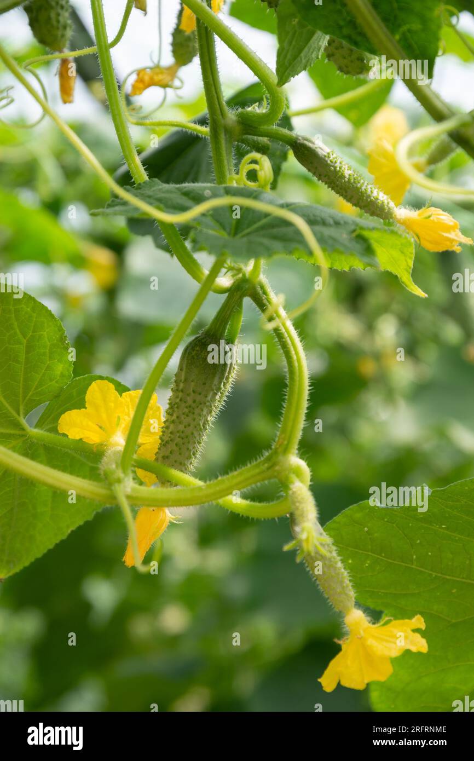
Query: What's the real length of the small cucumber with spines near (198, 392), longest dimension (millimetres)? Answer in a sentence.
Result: I'd guess 66 mm.
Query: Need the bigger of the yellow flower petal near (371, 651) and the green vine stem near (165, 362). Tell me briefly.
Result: The green vine stem, at its longest.
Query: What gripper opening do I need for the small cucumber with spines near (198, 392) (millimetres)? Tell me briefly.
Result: About 18 mm, judging by the image.
